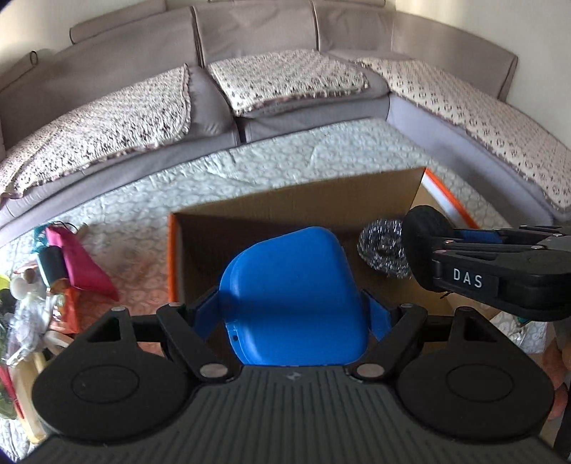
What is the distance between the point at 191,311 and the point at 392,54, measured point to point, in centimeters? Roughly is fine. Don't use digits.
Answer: One hundred eighty-seven centimetres
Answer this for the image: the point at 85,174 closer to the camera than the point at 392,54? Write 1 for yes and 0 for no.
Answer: 1
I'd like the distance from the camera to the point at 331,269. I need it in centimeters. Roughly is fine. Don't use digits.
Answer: Twelve centimetres
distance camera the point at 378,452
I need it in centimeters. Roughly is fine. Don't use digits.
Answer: Three centimetres
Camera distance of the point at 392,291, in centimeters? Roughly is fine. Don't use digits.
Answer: Twenty-seven centimetres
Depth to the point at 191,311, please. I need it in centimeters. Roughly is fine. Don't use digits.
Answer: Ten centimetres
